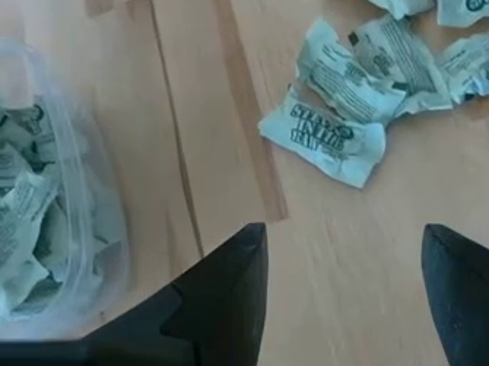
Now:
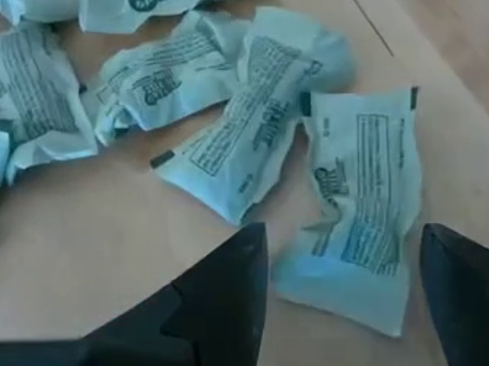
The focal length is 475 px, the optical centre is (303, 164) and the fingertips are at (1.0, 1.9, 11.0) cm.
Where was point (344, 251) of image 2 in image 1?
out of view
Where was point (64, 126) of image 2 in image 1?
[429, 88]
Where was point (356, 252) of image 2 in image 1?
out of view
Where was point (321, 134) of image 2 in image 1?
out of view
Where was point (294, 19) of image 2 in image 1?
out of view
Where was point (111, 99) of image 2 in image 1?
[463, 74]
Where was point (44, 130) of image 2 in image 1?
[418, 90]
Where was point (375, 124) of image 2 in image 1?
out of view
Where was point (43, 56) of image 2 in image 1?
[409, 38]
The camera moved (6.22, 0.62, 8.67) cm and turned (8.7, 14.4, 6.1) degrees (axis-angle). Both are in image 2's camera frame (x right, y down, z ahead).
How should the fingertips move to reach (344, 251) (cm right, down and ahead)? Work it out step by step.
Same point in image 1: out of view, so can't triangulate
Depth by eye: about 10.2 cm
Right of the camera = (x - centre x) * depth / focal length = (344 - 303) * 10.2 / 475 = 0.9 cm
Down from the camera = (y - centre y) * depth / focal length = (251 - 164) * 10.2 / 475 = 1.9 cm
Offset = (right, down, depth) - fingertips = (0.9, 1.9, 10.2) - (1.0, 1.9, 11.0) = (-0.1, 0.0, -0.8) cm
Between the fingers? yes
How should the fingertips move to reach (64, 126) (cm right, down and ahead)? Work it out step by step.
Same point in image 1: (429, 88)
Lens distortion: small
With the camera's turn undone = (429, 88) rotated by (-8.7, -14.4, -6.1) degrees = (301, 156)
Shift in x = 301 - 64 = 237 px
Pixels from centre = 301 - 303 = -2 px
Depth = (focal length * move right - pixels from centre * move ahead) / shift = (475 * 6.22 - (-2) * 8.67) / 237 = (2954.5 - (-17.34)) / 237 = 2971.84 / 237 = 12.5 cm
Right of the camera = (x - centre x) * depth / focal length = (64 - 303) * 12.5 / 475 = -6.3 cm
Down from the camera = (y - centre y) * depth / focal length = (126 - 164) * 12.5 / 475 = -1.0 cm
Offset = (right, down, depth) - fingertips = (-6.3, -1.0, 12.5) - (1.0, 1.9, 11.0) = (-7.3, -2.9, 1.5) cm
Between the fingers? no
